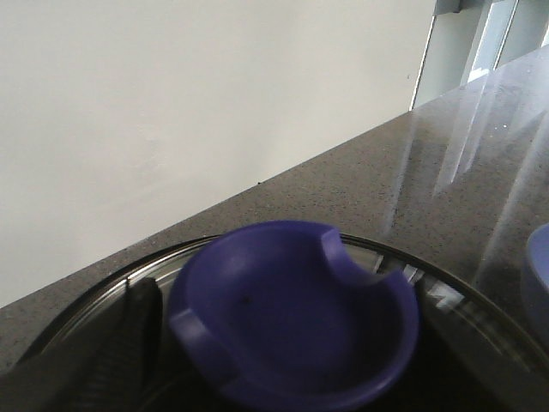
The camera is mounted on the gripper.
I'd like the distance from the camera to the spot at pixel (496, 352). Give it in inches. ~3.1 inches
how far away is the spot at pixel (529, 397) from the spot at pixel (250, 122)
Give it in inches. ~15.9 inches
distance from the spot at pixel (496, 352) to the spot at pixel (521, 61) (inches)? ~44.0 inches
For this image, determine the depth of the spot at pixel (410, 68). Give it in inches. ~26.1 inches
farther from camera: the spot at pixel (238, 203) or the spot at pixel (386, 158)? The spot at pixel (386, 158)
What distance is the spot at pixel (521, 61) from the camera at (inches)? ~39.4 inches
